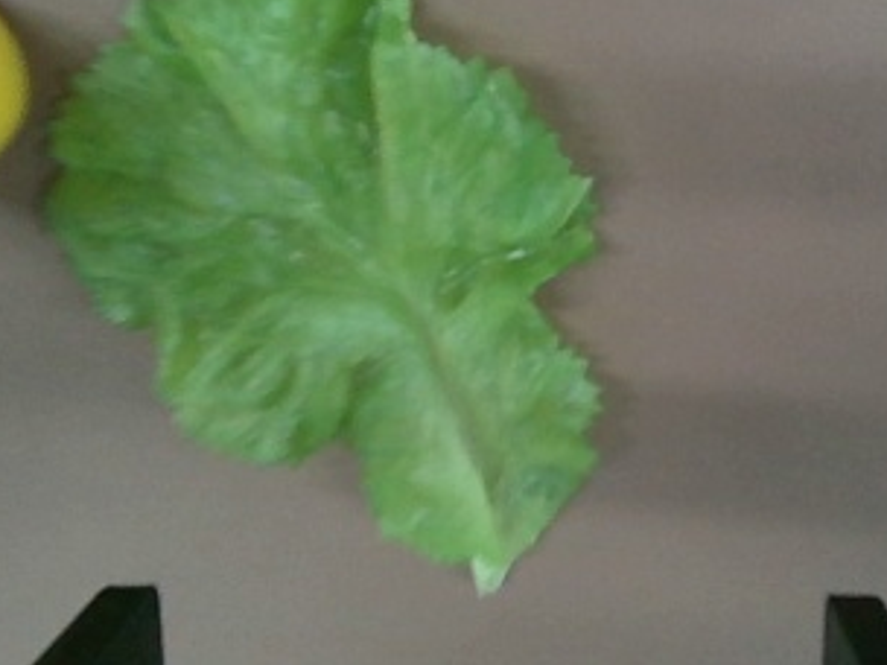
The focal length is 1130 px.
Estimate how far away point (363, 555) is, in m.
0.298
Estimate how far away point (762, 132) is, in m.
0.261
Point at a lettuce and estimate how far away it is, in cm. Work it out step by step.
Position in the image: (337, 263)
Opposite edges: (122, 26), (582, 486)
Size in pixels = √((582 - 122)² + (486 - 26)²) = 651 px
True size ≈ 15.3 cm
Depth = focal length × true size / size in pixels = 1130 × 15.3 / 651 = 26.6 cm
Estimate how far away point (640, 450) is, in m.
0.288
